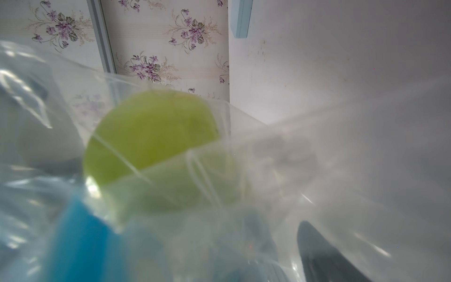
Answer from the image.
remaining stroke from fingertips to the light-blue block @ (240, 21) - 321 mm.
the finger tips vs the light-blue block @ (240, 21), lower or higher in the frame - Lower.
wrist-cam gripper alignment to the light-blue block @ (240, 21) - Right 25 mm / up 144 mm.
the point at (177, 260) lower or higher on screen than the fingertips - Lower.
